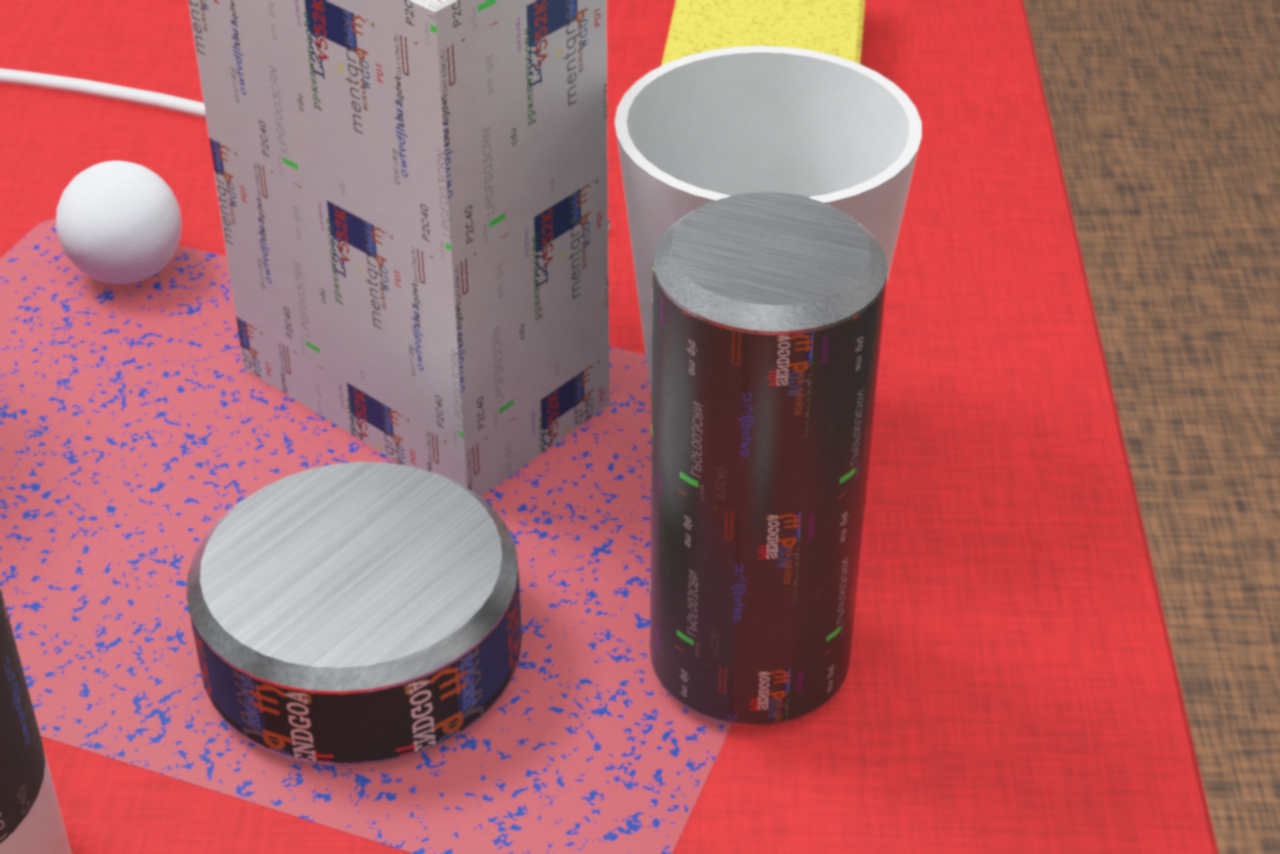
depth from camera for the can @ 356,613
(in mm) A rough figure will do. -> That's 516mm.
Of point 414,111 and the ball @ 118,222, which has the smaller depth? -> Closer: point 414,111
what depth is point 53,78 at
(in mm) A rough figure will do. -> Roughly 778mm.
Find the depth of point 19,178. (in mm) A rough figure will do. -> It's about 735mm away.
